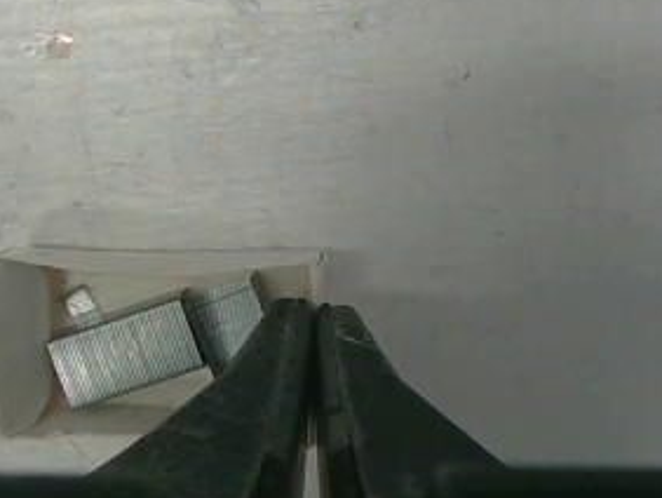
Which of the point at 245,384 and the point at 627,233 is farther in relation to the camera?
the point at 627,233

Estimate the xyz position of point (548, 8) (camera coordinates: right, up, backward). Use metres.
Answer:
(0.035, 0.039, -0.148)

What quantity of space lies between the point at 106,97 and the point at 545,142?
74mm

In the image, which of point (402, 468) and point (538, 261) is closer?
point (402, 468)

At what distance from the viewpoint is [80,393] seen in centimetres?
16.1

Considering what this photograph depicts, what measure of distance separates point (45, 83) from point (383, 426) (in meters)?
0.09

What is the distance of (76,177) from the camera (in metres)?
0.16

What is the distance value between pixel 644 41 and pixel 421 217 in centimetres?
4.6

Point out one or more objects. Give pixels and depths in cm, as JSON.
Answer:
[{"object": "small cardboard staple tray", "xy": [26, 351], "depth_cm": 16.0}]

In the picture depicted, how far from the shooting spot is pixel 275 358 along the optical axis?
115 millimetres

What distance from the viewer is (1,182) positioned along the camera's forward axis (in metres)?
0.16

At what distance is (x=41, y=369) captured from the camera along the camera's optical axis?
0.16 metres

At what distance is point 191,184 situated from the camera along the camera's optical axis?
6.17 inches

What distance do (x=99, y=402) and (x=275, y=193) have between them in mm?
49

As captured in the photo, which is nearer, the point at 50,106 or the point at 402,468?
the point at 402,468

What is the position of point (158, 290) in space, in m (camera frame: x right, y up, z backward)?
(-0.029, -0.007, -0.157)

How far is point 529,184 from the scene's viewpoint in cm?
15.4

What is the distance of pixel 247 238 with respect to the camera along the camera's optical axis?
0.518 ft
